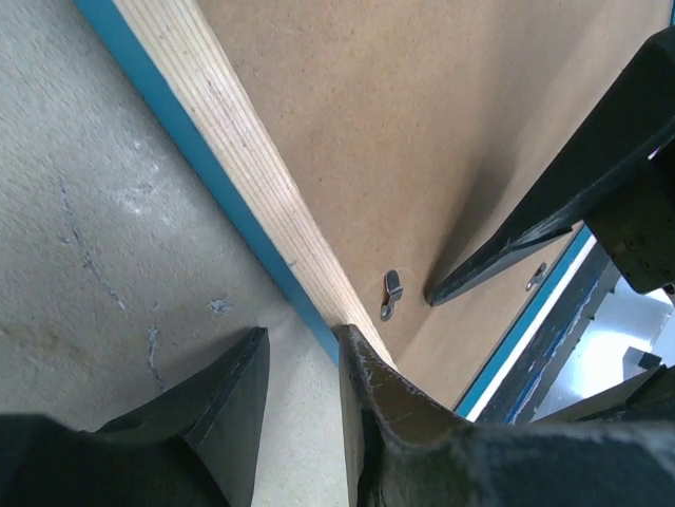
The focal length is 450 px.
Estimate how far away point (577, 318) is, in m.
0.395
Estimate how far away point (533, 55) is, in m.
0.197
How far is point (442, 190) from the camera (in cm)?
18.4
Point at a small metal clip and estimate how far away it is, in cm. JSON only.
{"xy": [391, 279], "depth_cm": 18.1}
